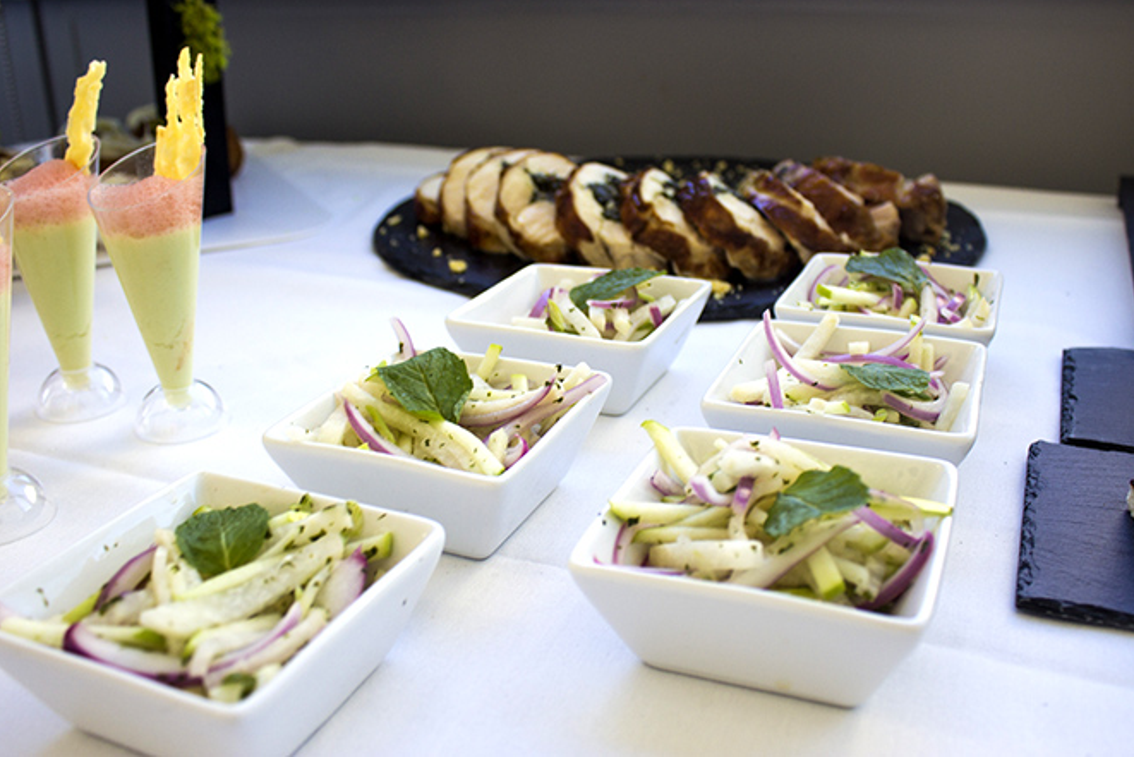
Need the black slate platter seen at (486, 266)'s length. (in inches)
13.8 in

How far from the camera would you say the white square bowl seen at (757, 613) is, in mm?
398 mm

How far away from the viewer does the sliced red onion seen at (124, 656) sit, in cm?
39.0 cm

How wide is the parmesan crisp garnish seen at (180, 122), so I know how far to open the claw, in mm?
17 mm

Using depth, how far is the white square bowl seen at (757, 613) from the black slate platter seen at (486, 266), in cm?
42.2 cm

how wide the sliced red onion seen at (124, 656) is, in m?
0.007 m

